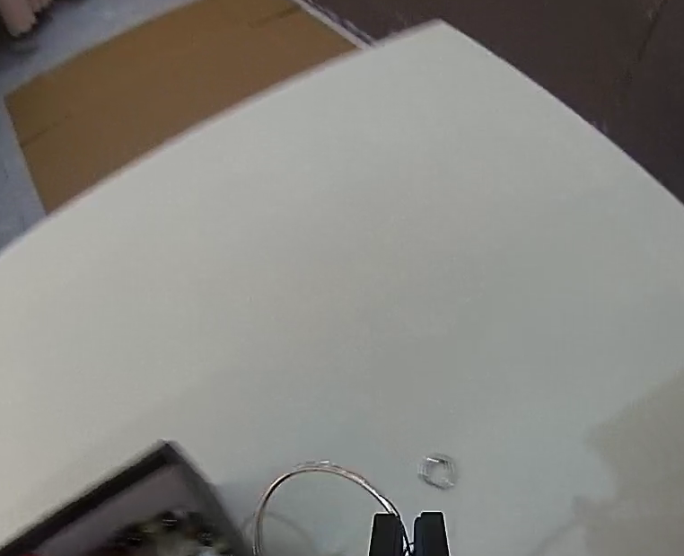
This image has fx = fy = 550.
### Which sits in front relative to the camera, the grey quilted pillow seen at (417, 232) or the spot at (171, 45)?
This photo doesn't show any grey quilted pillow.

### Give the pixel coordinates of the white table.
(355, 266)

